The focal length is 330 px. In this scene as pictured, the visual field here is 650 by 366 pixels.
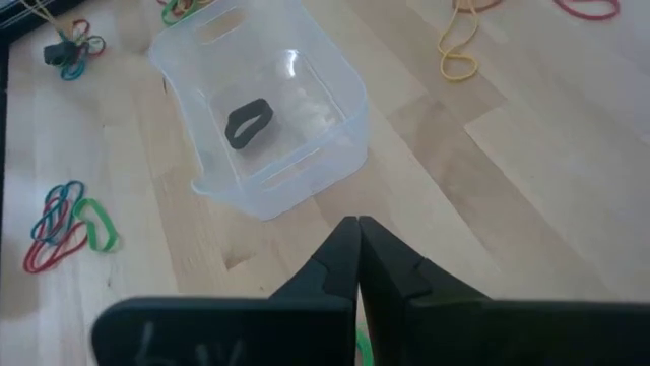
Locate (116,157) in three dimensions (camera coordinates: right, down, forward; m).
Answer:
(-0.232, -0.028, 0.370)

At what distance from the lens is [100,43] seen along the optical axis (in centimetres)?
47.6

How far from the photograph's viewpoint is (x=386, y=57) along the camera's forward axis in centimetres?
33.6

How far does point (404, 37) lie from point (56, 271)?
42.2 cm

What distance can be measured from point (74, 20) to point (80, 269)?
431 mm

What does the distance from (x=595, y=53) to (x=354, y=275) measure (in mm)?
336

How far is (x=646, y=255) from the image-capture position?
0.21 m

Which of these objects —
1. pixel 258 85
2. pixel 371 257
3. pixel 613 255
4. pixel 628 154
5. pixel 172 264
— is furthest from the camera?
pixel 258 85

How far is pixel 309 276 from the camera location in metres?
0.07

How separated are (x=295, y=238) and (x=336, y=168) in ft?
0.22

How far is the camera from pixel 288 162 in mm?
223

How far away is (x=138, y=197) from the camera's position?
13.26 inches

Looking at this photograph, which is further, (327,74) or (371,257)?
(327,74)

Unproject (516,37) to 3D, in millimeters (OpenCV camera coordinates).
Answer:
(182, -136, 308)

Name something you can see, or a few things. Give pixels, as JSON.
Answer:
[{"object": "clear bin", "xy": [266, 112]}]

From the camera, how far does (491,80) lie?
29.5cm

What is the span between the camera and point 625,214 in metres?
0.23

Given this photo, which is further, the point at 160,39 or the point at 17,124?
the point at 17,124
